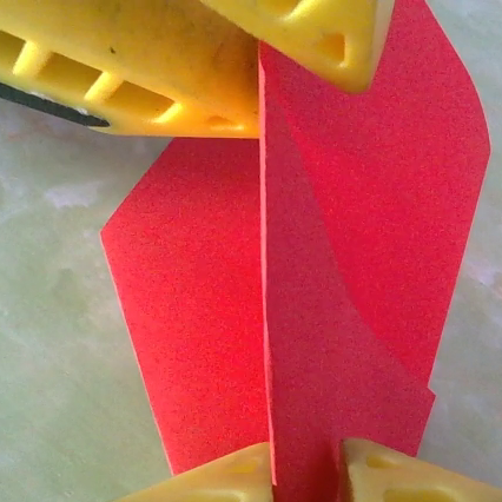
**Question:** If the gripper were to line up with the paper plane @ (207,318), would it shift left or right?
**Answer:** left

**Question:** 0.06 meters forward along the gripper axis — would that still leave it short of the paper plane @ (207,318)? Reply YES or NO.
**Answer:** NO

